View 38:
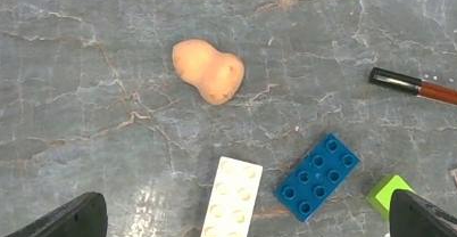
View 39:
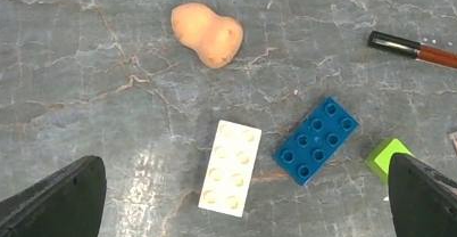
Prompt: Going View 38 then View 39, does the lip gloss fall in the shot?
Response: no

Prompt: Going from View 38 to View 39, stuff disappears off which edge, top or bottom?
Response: top

